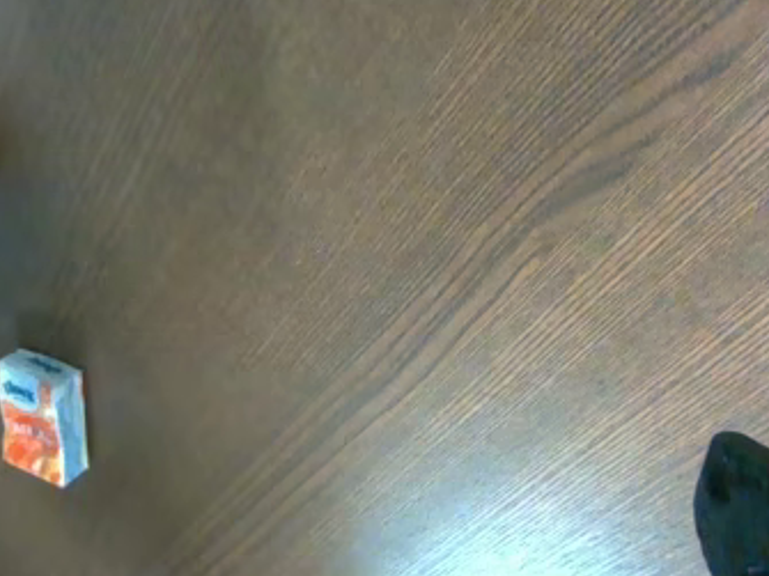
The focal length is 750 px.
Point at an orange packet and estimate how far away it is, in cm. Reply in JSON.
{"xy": [40, 384], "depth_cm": 45.1}
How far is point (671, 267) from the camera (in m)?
0.287
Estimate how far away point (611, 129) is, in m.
0.281
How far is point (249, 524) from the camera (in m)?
0.435
